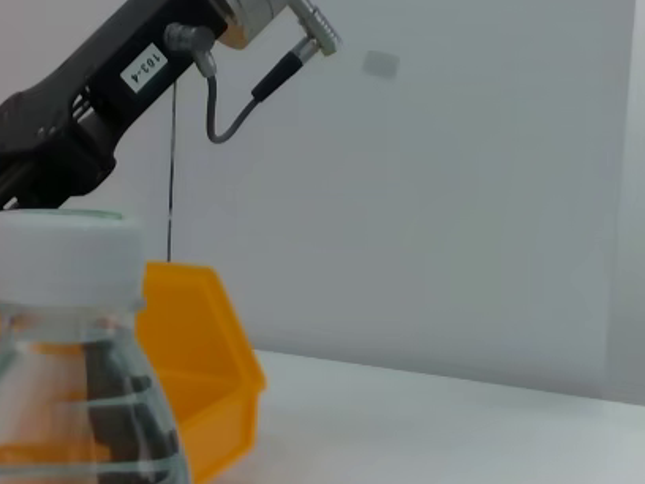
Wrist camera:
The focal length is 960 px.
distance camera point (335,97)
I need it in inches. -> I'd estimate 33.1 inches.
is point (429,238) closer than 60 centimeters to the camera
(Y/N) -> N
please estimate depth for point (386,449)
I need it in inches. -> It's roughly 24.1 inches from the lens.
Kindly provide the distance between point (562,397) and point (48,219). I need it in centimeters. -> Best guess: 63.1 centimeters.
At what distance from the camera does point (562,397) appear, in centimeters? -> Approximately 75.9 centimeters.
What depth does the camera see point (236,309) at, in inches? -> The depth is 35.2 inches.
